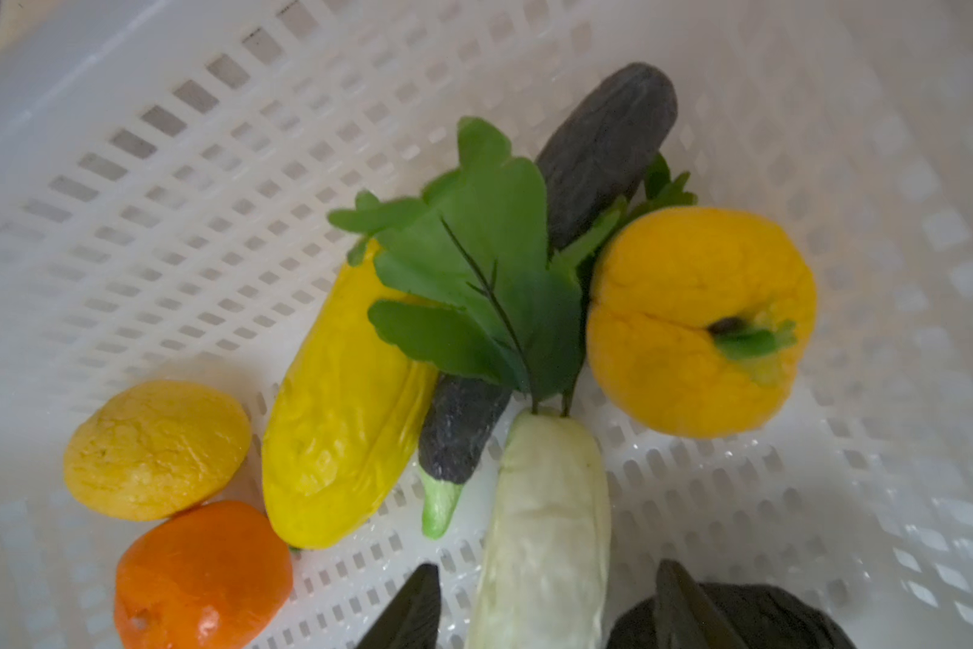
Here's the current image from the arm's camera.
How much further along its pointing direction must the tool tip go to reach the level of the toy fruit at pixel (700, 324)? (Unit: mm)

around 29 mm

How much further along its pointing direction must the tool tip go to reach the level of the white basket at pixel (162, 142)? (Unit: mm)

around 45 mm

How much further along its pointing direction must the tool tip go to reach the level of the yellow pepper at pixel (352, 400)? (Unit: mm)

around 47 mm

Identify whether the toy fruit at pixel (700, 324) is left or right of the gripper in the image.

right

How far does the white basket sit to either side of the jaws? (Unit: mm)

left: 88 mm

Gripper-to-yellow pepper at pixel (352, 400) alignment offset, please. (Unit: mm)

left: 60 mm, then up: 18 mm

